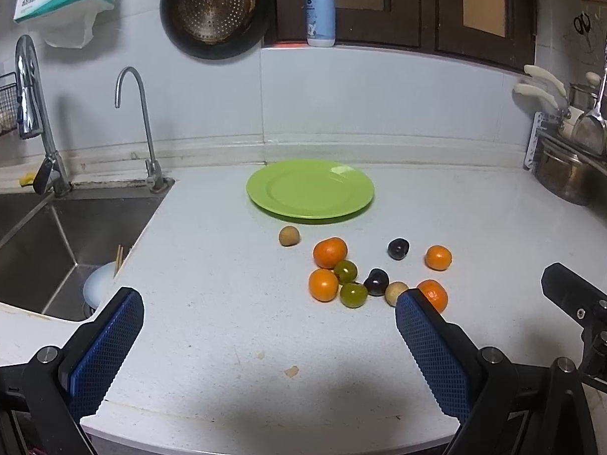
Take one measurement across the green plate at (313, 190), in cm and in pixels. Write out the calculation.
Actual span ≈ 21.6 cm
Edges: (246, 189), (373, 189)
Span in the image = 373 - 246 = 127 px
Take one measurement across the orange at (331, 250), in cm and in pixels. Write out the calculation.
Actual span ≈ 4.1 cm
Edges: (316, 263), (343, 241)
Span in the image = sqrt((343 - 316)^2 + (263 - 241)^2) = 35 px
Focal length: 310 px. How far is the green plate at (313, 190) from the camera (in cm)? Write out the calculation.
Depth = focal length * actual span / span in the image = 310 * 21.6 / 127 = 52.7 cm
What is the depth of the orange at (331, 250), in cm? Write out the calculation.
Depth = focal length * actual span / span in the image = 310 * 4.1 / 35 = 36.3 cm
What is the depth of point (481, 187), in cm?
54.2
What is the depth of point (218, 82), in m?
0.592
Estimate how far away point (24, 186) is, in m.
0.652
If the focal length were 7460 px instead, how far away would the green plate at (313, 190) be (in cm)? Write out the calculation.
Depth = focal length * actual span / span in the image = 7460 * 21.6 / 127 = 1268.8 cm
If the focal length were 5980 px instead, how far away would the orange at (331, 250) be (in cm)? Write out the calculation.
Depth = focal length * actual span / span in the image = 5980 * 4.1 / 35 = 700.5 cm
